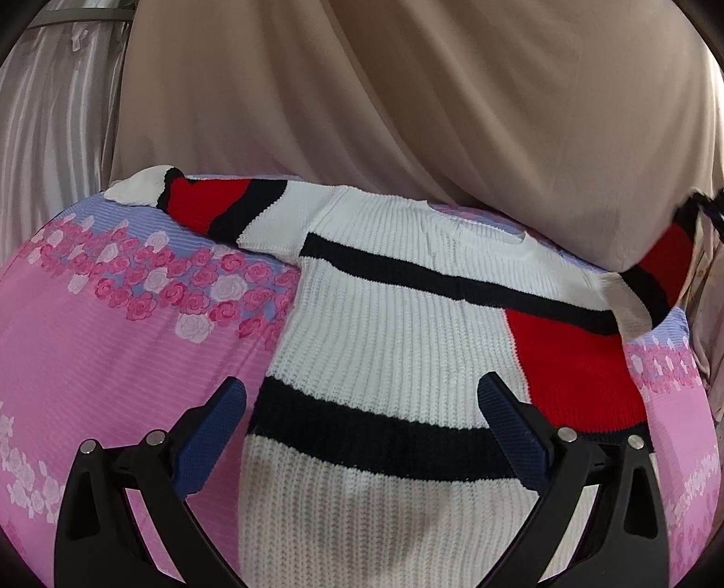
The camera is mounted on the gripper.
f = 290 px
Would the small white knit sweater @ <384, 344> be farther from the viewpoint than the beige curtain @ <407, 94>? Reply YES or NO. NO
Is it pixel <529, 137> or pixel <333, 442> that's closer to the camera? pixel <333, 442>
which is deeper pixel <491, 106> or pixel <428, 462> pixel <491, 106>
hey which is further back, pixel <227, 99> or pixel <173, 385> pixel <227, 99>
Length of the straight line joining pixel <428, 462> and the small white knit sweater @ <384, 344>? roughly 102 mm
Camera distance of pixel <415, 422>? roughly 183 mm
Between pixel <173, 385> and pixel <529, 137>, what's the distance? roughly 546 mm
